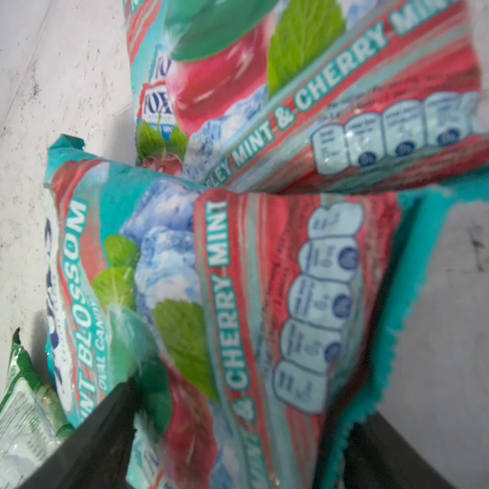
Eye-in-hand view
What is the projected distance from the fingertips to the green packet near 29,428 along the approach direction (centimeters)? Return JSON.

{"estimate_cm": 2.3}

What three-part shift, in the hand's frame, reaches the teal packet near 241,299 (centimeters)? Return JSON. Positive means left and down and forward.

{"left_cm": -0.2, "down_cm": -4.9, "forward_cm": -1.3}

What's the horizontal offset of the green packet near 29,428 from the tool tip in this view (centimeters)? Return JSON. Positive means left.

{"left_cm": 10.5}

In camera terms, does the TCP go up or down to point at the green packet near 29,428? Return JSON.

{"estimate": "down"}

